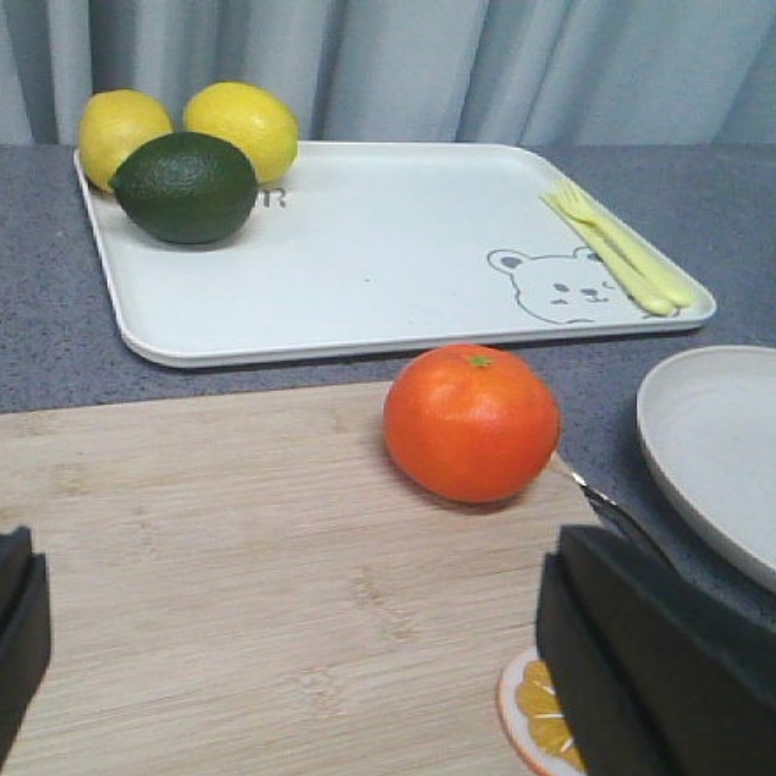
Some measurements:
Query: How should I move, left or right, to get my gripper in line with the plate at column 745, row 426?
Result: right
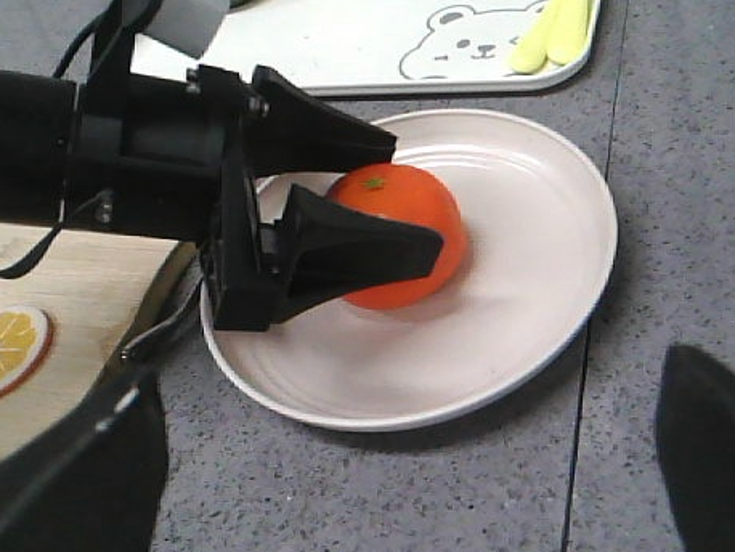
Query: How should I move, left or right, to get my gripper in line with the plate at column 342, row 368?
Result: left
